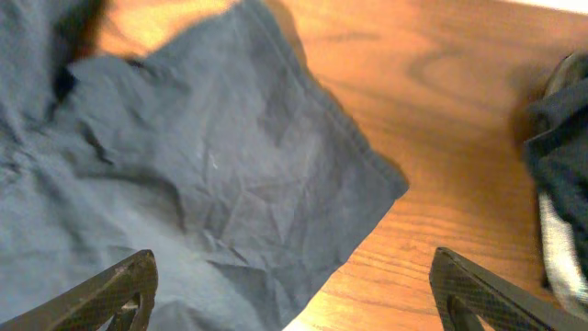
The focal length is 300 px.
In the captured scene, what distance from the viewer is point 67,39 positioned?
321 millimetres

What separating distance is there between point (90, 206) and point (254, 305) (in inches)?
7.12

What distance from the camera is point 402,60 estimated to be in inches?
11.01

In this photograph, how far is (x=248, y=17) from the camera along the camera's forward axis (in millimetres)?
304

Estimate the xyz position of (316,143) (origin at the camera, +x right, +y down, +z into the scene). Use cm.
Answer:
(2.3, -1.8, 27.2)

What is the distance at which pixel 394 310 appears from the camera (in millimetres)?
239

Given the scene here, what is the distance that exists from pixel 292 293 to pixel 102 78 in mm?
285

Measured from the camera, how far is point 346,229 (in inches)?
10.04

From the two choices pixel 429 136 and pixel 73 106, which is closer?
pixel 429 136

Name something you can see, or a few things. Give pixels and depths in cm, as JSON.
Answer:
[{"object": "dark cloth", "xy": [561, 184], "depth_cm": 20.5}]

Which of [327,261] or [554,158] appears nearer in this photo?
[554,158]

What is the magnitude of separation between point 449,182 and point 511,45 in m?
0.14

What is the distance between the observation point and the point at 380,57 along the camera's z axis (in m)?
0.28

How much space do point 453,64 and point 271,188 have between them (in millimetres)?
203

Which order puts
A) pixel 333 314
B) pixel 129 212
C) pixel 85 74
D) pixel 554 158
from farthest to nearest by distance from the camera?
pixel 85 74, pixel 129 212, pixel 333 314, pixel 554 158

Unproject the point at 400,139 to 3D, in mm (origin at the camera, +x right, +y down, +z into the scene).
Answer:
(97, -22, 266)

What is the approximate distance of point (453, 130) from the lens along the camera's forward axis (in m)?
0.26

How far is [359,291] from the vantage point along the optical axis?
9.63 inches
